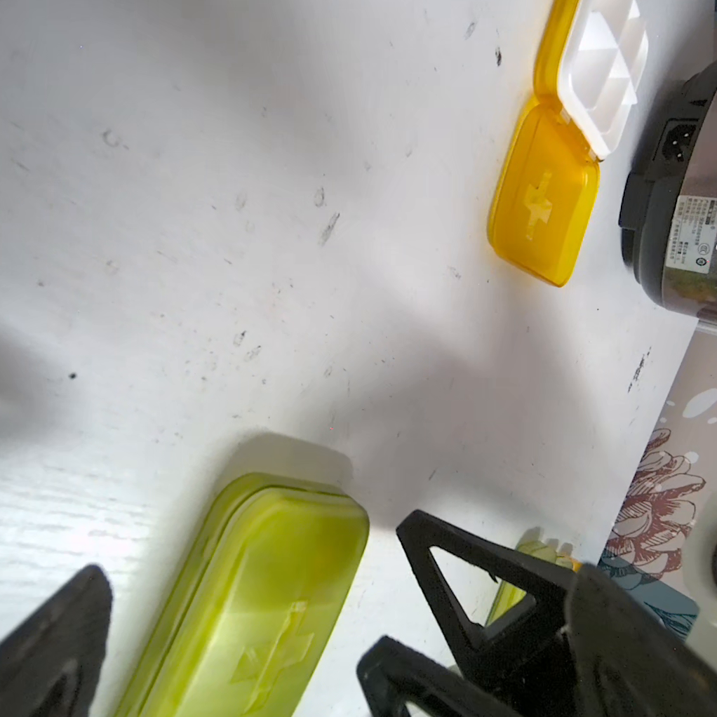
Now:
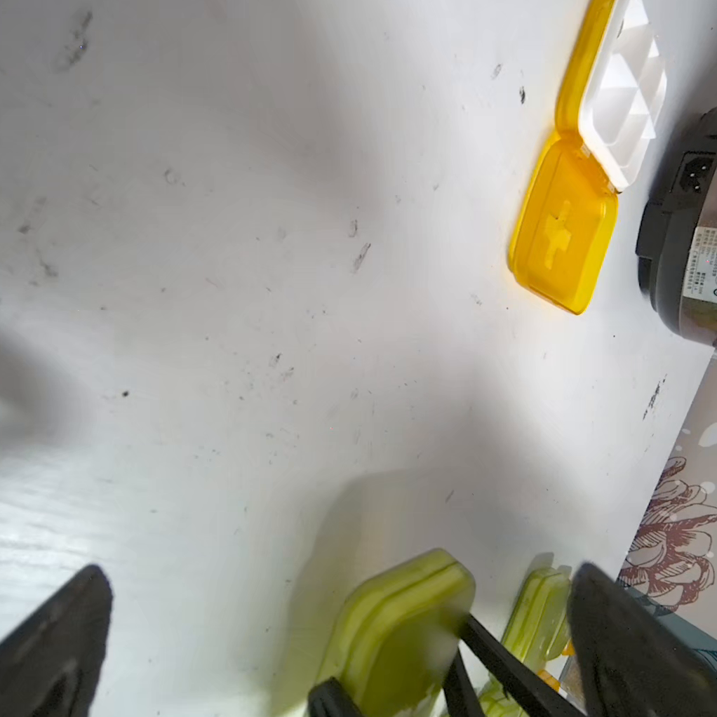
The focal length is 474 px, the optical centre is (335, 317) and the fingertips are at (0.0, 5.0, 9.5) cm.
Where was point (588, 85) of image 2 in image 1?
[566, 46]
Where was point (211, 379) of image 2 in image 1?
[169, 359]
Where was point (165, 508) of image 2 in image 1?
[124, 496]
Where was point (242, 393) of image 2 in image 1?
[204, 373]
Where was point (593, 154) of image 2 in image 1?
[573, 120]
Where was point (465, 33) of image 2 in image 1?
out of view
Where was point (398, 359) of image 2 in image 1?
[374, 335]
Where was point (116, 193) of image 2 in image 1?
[47, 156]
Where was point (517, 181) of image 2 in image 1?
[495, 148]
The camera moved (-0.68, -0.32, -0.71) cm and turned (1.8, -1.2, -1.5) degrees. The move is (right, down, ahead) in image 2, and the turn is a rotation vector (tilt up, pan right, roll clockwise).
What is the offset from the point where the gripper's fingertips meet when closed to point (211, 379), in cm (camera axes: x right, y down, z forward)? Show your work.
In image 1: (169, 359)
Lens distortion: small
Corrected for the turn = (169, 359) rotated by (-1.8, 1.2, 1.5) degrees = (178, 369)
Disparity in x = 178 - 211 = -33 px
Pixels from centre = 178 - 335 = -157 px
Depth = (focal length * move right - pixels from centre * move ahead) / disparity = (474 * (-0.68) - (-157) * (-0.71)) / (-33) = (-322.32 - 111.47) / (-33) = -433.79 / (-33) = 13.1 cm
Right of the camera = (x - centre x) * depth / focal length = (211 - 335) * 13.1 / 474 = -3.4 cm
Down from the camera = (y - centre y) * depth / focal length = (379 - 317) * 13.1 / 474 = 1.7 cm
From the fingertips = (right, down, depth) - fingertips = (-3.4, 1.7, 13.1) - (0.0, 5.0, 9.5) = (-3.4, -3.3, 3.6) cm
Between the fingers? no
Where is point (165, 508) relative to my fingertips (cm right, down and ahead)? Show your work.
In image 1: (124, 496)
Lens distortion: small
Corrected for the turn = (124, 496) rotated by (-1.8, 1.2, 1.5) degrees = (128, 506)
Disparity in x = 128 - 165 = -37 px
Pixels from centre = 128 - 335 = -207 px
Depth = (focal length * move right - pixels from centre * move ahead) / disparity = (474 * (-0.68) - (-207) * (-0.71)) / (-37) = (-322.32 - 146.97) / (-37) = -469.29 / (-37) = 12.7 cm
Right of the camera: about -4.6 cm
Down from the camera: about 4.8 cm
From the fingertips = (right, down, depth) - fingertips = (-4.6, 4.8, 12.7) - (0.0, 5.0, 9.5) = (-4.6, -0.2, 3.2) cm
Between the fingers? no
